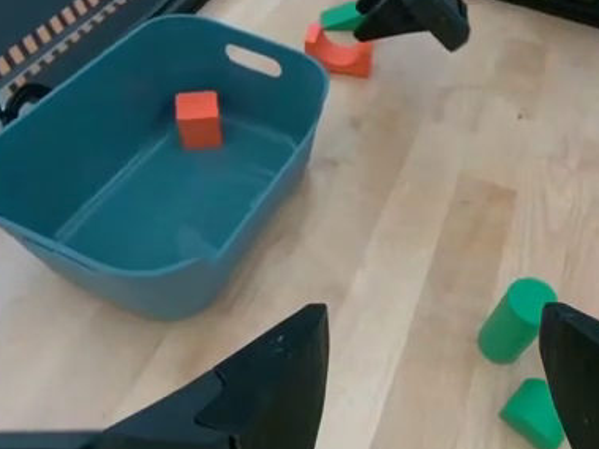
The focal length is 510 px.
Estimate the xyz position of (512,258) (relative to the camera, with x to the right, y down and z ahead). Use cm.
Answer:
(15.5, 2.5, 35.3)

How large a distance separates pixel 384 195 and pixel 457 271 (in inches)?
3.27

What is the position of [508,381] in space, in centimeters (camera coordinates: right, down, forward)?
(12.9, 9.8, 29.8)

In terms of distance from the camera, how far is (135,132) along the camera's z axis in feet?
1.32

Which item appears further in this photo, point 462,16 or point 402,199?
point 402,199

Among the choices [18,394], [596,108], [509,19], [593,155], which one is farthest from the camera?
[509,19]

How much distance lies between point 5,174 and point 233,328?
156mm

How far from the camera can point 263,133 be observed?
425 millimetres

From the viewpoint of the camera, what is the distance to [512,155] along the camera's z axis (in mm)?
414

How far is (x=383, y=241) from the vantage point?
365mm

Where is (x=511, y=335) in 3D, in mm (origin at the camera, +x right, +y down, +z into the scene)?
(122, 64, 279)

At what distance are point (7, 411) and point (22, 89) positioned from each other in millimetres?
1209

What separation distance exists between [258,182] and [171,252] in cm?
8.2

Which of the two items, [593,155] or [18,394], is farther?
[593,155]

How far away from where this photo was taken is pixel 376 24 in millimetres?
414

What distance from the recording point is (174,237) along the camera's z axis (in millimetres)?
369

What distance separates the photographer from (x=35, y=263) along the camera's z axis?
363mm

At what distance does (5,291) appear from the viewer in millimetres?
349

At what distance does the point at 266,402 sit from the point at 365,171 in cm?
35.0

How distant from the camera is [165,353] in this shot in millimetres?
320

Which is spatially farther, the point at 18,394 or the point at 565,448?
the point at 18,394

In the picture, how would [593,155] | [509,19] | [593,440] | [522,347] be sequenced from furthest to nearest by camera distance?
[509,19], [593,155], [522,347], [593,440]

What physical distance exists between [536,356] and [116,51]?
341mm
